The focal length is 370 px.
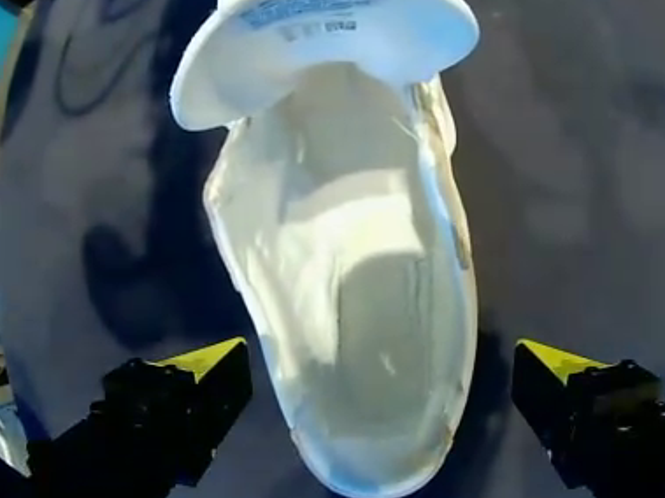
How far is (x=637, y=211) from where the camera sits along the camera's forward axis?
189 millimetres

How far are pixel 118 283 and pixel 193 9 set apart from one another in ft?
0.762

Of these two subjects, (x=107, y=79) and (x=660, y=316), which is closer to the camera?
(x=660, y=316)

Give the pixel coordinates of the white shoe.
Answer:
(350, 290)

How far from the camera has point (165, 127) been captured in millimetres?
249

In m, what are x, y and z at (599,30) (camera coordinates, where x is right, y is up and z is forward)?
(0.206, 0.170, 0.196)

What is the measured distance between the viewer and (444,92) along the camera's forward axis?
0.216 m

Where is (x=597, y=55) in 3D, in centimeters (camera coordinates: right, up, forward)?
(19.7, 14.4, 19.7)

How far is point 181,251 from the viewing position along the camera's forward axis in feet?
0.790

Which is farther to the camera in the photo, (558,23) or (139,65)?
(139,65)

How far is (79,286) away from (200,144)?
0.529 feet

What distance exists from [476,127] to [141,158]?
0.243 meters

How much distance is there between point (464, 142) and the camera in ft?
0.698

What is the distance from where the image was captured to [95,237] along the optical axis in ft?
0.841

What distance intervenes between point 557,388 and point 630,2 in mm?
344

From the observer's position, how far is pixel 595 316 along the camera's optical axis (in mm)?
193

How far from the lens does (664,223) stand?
0.184 metres

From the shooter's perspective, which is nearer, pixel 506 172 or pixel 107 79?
pixel 506 172
